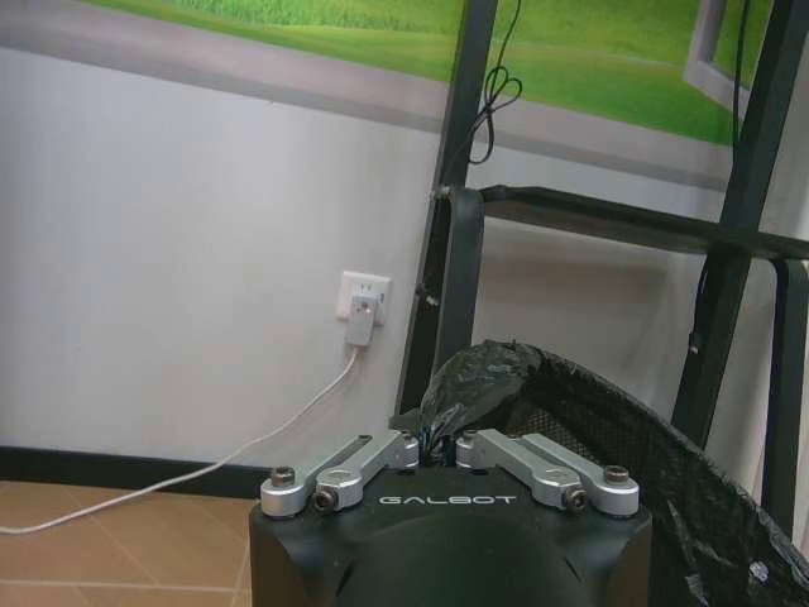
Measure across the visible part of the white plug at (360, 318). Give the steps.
Physical span: about 8.7 cm
Edges: (356, 345), (365, 296)
Span in pixels = sqrt((365 - 356)^2 + (345 - 296)^2) = 50 px
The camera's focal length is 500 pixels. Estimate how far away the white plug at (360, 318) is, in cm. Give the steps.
Distance = focal length * physical span / span in pixels = 500 * 8.7 / 50 = 87.0 cm
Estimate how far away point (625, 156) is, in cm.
91.3
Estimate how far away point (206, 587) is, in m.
0.678
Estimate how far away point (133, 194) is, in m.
0.801
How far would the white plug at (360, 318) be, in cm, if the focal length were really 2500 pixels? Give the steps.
Distance = focal length * physical span / span in pixels = 2500 * 8.7 / 50 = 435.0 cm
